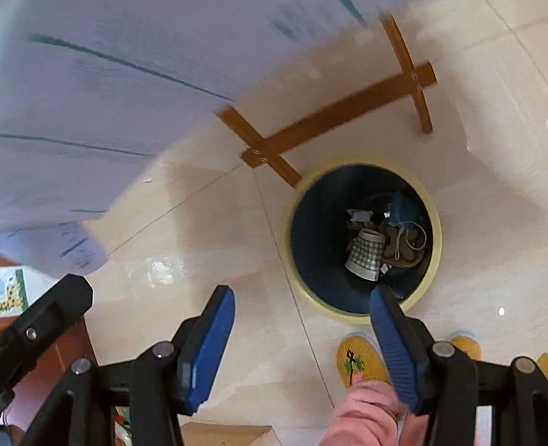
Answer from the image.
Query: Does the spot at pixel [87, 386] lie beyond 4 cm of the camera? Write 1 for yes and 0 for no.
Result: 1
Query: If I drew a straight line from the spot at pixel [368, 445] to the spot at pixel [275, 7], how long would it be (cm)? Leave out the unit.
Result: 55.5
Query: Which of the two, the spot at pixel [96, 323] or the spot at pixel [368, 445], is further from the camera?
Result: spot at pixel [96, 323]
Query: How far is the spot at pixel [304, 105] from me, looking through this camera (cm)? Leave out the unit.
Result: 70.0
